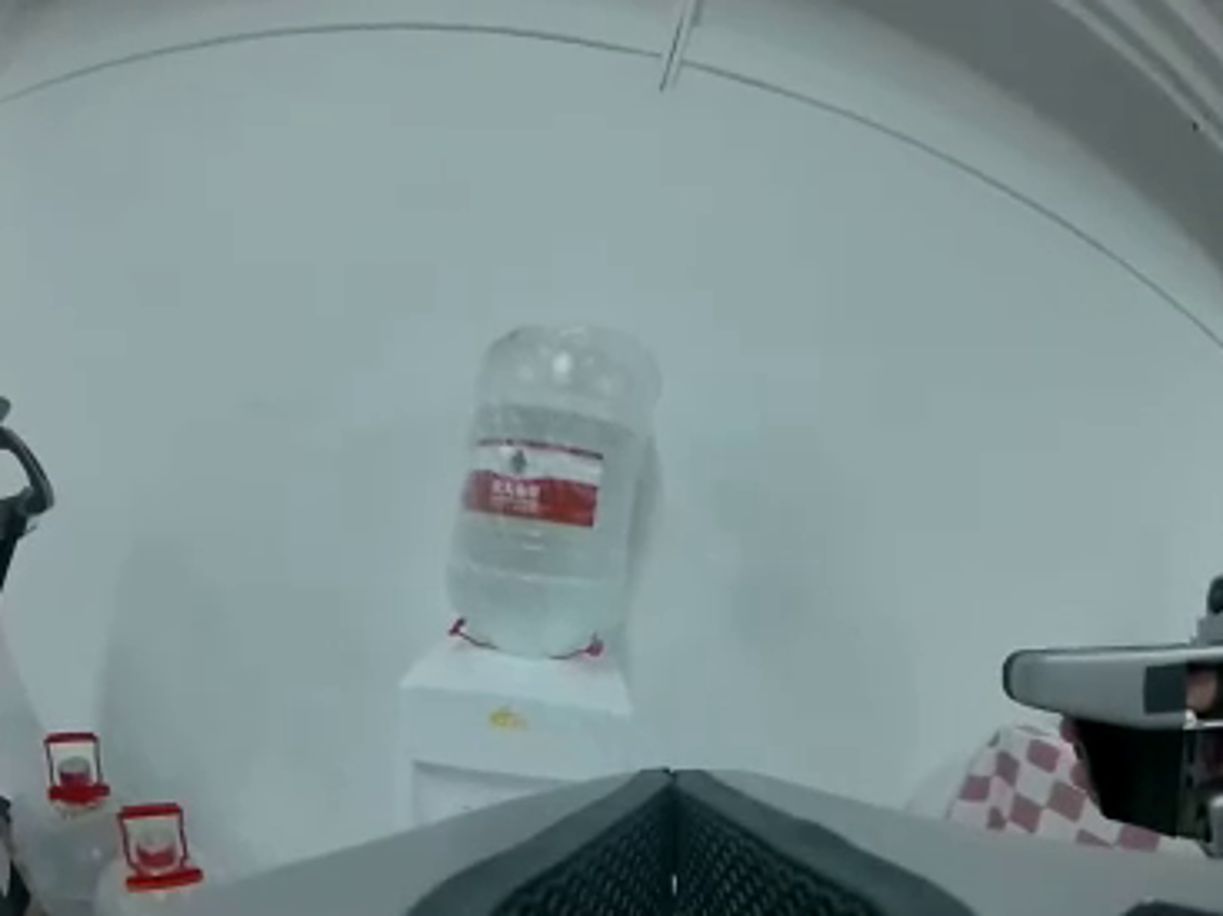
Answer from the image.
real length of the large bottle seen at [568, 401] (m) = 0.440
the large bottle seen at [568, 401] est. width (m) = 0.225
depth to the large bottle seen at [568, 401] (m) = 0.625
